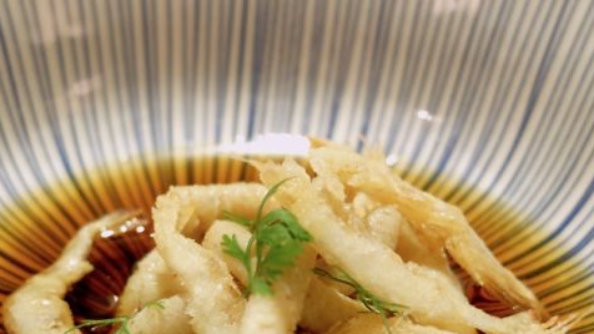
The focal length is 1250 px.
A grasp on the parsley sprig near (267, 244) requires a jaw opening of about 1.2 cm.
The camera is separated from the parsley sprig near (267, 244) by 19.8 cm.
